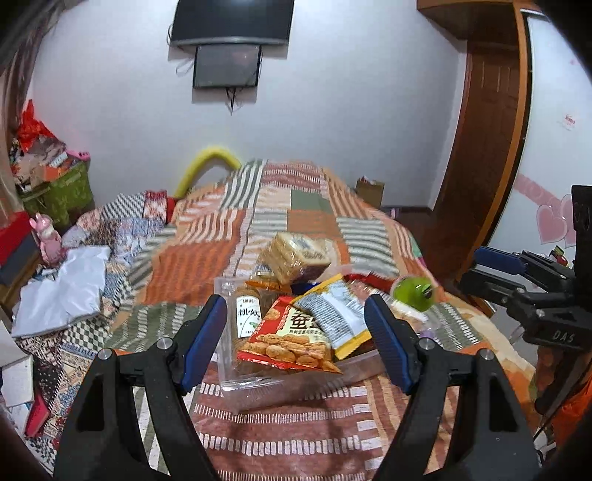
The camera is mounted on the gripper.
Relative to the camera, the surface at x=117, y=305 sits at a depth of 44.9 cm.
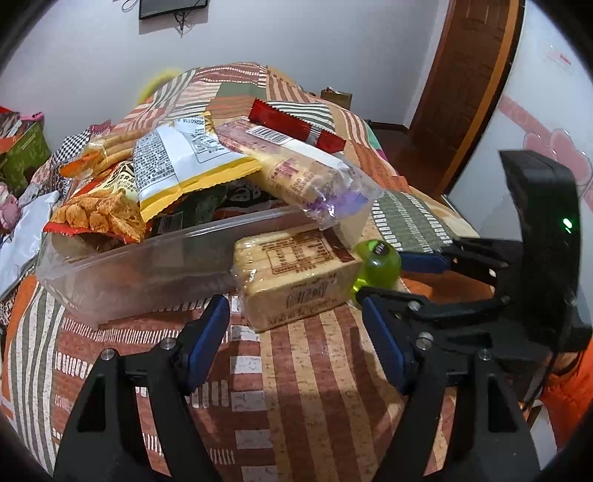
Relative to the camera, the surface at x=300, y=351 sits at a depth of 13.5 cm.
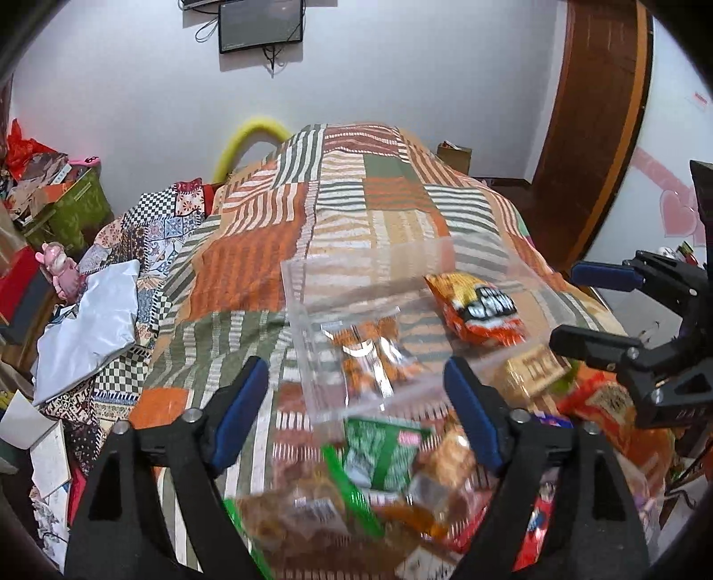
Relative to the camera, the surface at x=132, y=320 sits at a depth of 42.8 cm.
